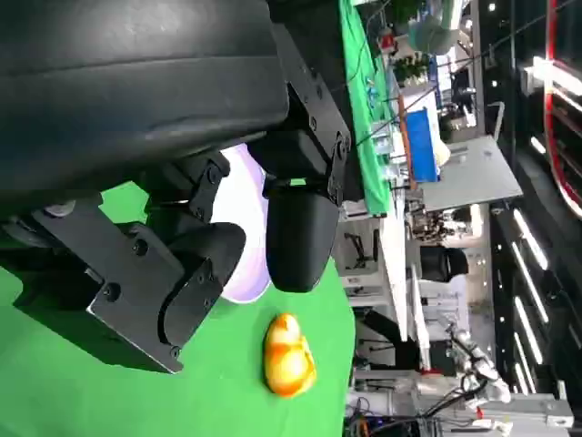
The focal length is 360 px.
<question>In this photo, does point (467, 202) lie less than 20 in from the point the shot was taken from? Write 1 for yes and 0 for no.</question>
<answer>0</answer>
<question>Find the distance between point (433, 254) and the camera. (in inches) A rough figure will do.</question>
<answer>Approx. 123 in</answer>
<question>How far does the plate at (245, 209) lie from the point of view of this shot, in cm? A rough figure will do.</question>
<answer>Approx. 45 cm</answer>
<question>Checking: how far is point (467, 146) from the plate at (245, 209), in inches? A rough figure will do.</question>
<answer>Approx. 59 in</answer>
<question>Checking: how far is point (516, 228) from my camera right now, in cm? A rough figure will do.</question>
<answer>Approx. 435 cm</answer>
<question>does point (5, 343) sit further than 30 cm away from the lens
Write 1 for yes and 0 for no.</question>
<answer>0</answer>
